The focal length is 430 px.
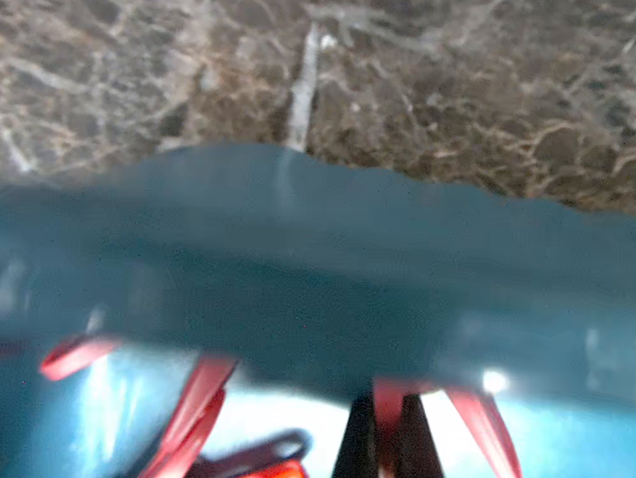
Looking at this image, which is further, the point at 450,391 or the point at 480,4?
the point at 450,391

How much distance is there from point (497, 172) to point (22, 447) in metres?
0.114

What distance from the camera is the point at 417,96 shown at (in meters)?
0.080

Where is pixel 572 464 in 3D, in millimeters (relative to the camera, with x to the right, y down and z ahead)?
(64, 52, 108)

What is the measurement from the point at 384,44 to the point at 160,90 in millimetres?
43

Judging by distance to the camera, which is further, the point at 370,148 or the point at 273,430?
the point at 273,430

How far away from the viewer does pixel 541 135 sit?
0.081 m

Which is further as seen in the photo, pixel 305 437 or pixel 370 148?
pixel 305 437

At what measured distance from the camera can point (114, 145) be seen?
3.47 inches

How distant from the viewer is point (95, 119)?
8.6 centimetres

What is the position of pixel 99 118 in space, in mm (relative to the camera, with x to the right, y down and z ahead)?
(-41, -22, 86)

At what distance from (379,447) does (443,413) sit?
0.075 feet

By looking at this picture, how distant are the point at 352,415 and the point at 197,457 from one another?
0.040 m

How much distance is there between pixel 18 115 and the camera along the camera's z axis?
87mm

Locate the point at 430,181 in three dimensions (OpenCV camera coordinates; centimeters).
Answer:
(2.4, -1.1, 8.6)

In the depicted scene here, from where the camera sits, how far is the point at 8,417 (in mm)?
105

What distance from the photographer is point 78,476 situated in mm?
110

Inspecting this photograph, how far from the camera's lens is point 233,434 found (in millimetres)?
108

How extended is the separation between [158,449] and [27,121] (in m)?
0.069

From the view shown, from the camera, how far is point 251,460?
110 millimetres

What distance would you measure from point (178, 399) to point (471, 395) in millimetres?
63
